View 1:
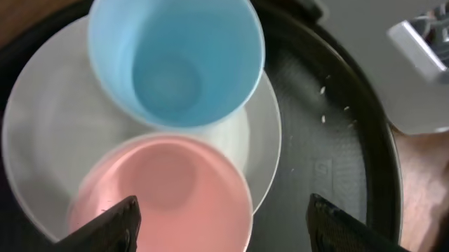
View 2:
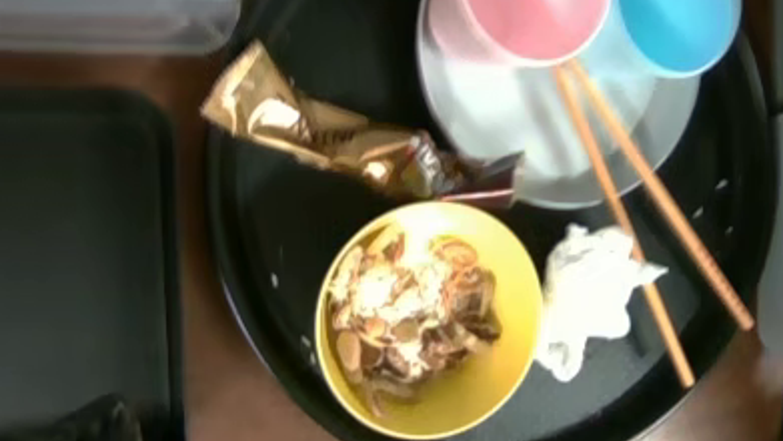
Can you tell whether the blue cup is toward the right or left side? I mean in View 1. left
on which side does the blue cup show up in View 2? right
